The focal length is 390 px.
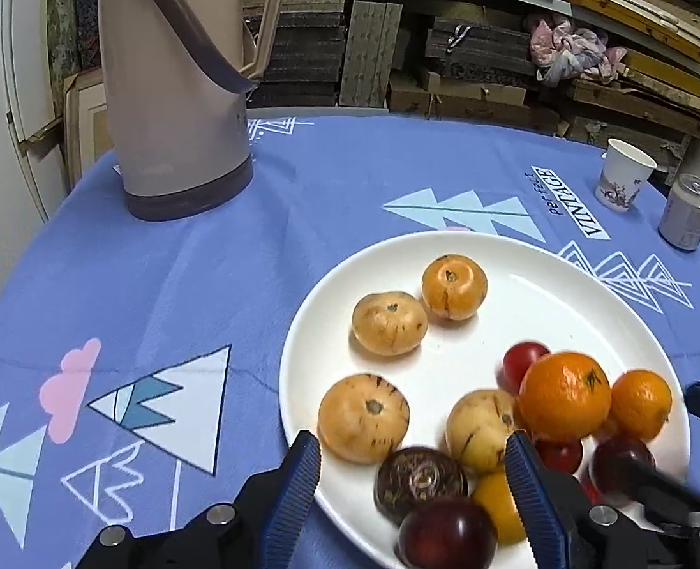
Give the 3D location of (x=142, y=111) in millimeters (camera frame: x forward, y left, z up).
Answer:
(308, 199, 166)

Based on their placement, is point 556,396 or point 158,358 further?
point 158,358

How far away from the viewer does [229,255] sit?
331 millimetres

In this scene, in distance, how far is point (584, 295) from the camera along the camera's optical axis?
26.5 centimetres

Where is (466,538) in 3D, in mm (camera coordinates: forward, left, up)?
(118, -41, -93)

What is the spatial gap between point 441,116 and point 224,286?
3.881 ft

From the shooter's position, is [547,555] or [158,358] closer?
[547,555]

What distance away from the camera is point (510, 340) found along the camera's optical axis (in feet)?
0.83

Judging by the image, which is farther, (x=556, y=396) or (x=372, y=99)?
(x=372, y=99)

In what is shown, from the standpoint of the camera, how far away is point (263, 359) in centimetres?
24.9

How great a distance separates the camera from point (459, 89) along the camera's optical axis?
1195 millimetres

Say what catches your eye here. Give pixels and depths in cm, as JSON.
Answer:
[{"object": "paper cup", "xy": [626, 175], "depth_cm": 39.5}, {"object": "tall beige thermos jug", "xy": [177, 63], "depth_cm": 28.3}, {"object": "white plate", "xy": [572, 300], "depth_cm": 26.9}]

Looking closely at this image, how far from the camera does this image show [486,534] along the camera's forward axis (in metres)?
0.12

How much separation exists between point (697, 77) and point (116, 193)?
1855 millimetres

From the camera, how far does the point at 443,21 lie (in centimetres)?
105.9

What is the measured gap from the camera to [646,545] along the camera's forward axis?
4.8 cm

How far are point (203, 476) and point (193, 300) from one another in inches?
5.59

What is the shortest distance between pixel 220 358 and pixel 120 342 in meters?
0.09
